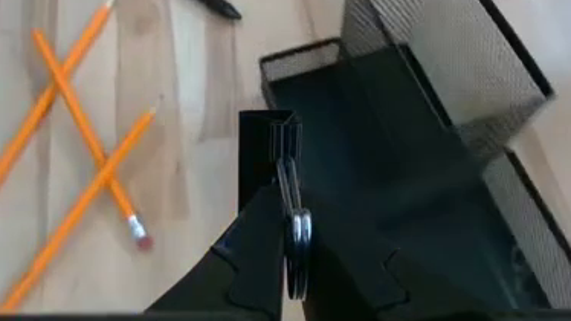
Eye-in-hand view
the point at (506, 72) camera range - 24.0 cm
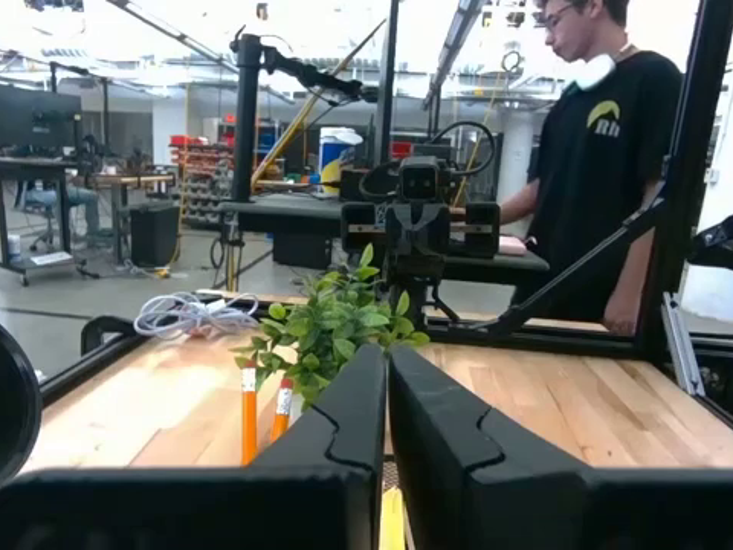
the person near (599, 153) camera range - 96.0 cm
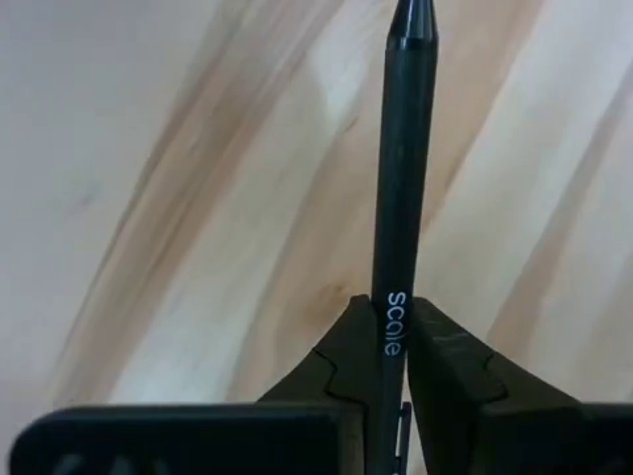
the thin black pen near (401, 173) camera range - 8.2 cm
